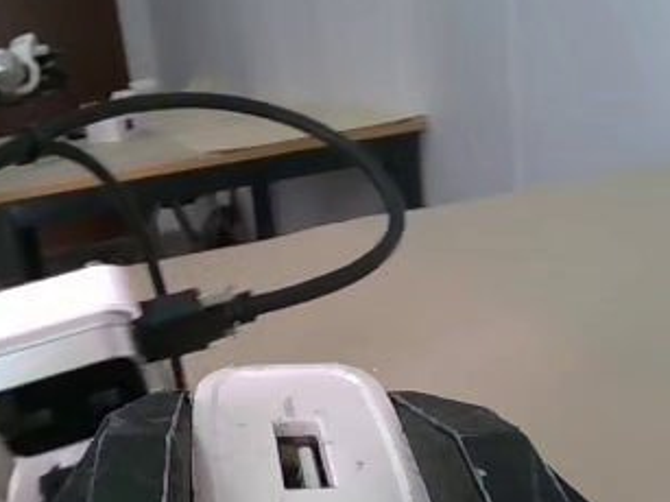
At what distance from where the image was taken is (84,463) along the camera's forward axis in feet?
0.239

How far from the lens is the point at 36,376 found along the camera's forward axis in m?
0.215

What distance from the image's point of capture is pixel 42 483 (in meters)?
0.253

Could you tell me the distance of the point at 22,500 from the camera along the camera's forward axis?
0.842ft

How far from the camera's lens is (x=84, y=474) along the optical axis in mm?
71

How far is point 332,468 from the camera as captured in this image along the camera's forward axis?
8.2cm

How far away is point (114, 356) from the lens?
22.0 cm
